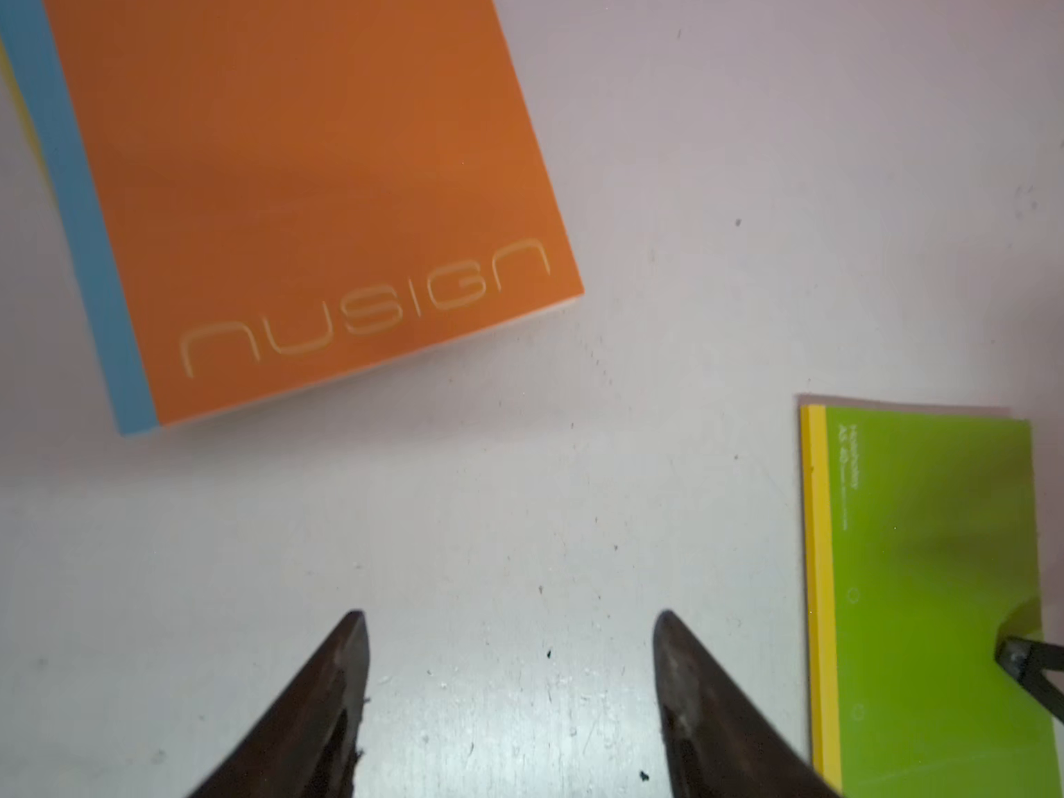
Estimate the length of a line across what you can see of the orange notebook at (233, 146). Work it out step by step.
Physical span ≈ 15.1 cm
Opposite edges: (56, 203), (510, 59)
Span in the image = √((510 − 56)² + (203 − 59)²) = 476 px
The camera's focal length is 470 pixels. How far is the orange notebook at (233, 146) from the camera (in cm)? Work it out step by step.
Distance from the camera = focal length × physical span / span in the image = 470 × 15.1 / 476 = 14.9 cm
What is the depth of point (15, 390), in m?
0.150
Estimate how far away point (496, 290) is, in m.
0.166
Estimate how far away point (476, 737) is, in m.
0.174
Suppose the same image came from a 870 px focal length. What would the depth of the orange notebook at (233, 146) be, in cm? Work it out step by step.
Distance from the camera = focal length × physical span / span in the image = 870 × 15.1 / 476 = 27.6 cm
